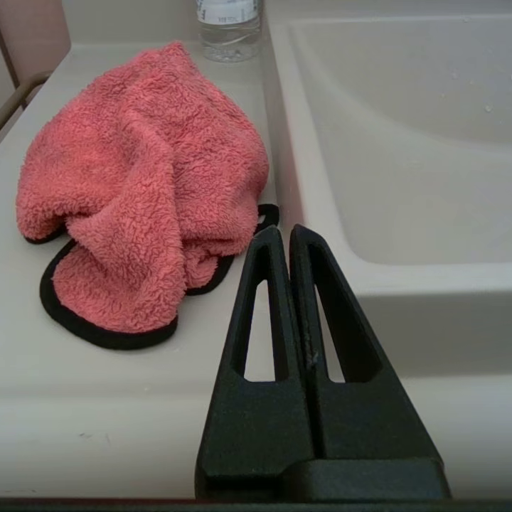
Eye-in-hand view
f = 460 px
Query: In the camera's frame, what displacement brings the sink basin at column 441, row 123 to where the coral-pink towel at column 144, row 173 is? Give left/right, up/down and forward/back. No need to be exact.
Result: Left by 25 cm, then down by 10 cm, then back by 25 cm.
Query: Would the coral-pink towel at column 144, row 173 be narrow enough for fingers opened to 40 cm? Answer yes or no.
Result: Yes.
